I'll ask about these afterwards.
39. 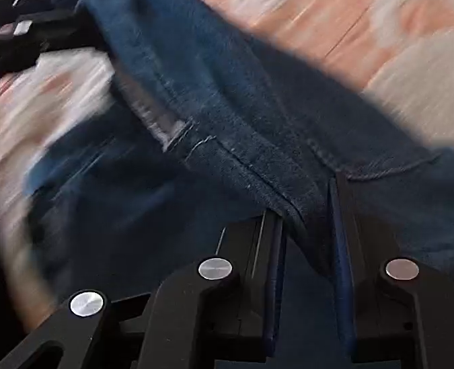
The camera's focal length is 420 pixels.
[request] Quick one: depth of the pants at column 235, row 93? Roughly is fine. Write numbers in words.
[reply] Thirteen centimetres.
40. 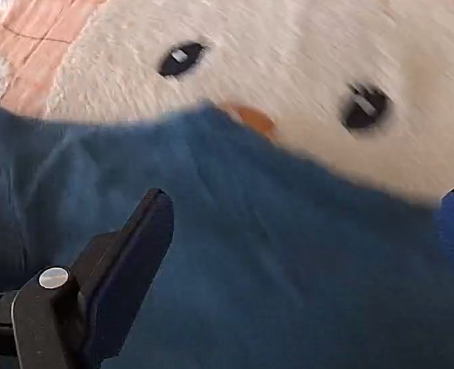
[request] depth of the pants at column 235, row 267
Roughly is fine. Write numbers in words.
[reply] Seventeen centimetres.
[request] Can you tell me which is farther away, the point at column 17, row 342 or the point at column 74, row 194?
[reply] The point at column 74, row 194.
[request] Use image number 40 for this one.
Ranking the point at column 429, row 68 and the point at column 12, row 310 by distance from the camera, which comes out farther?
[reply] The point at column 429, row 68.
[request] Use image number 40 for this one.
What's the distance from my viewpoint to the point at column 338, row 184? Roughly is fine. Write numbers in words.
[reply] Eighteen centimetres.
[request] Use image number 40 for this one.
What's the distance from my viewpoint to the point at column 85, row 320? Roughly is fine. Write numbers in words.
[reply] Eight centimetres.
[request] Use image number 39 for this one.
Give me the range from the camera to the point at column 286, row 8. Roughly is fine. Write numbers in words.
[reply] Thirty-one centimetres.
